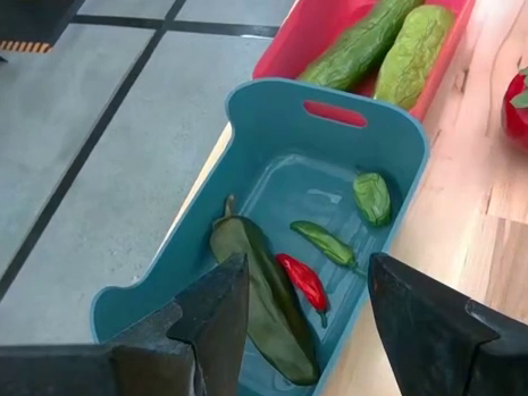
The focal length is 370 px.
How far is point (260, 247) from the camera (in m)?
0.262
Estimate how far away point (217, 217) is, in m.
0.284
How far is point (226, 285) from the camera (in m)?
0.082
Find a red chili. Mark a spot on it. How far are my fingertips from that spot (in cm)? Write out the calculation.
Where the fingertips would meet: pixel (309, 272), depth ~ 11.0 cm
Red chili: pixel (304, 281), depth ~ 25.8 cm
Forward = object depth - fingertip depth = 25.8 - 11.0 = 14.8 cm
Right of the fingertips ~ 1.1 cm
Down from the fingertips ~ 3.3 cm
Distance = sqrt(forward**2 + right**2 + down**2) = sqrt(14.8**2 + 1.1**2 + 3.3**2) = 15.2 cm
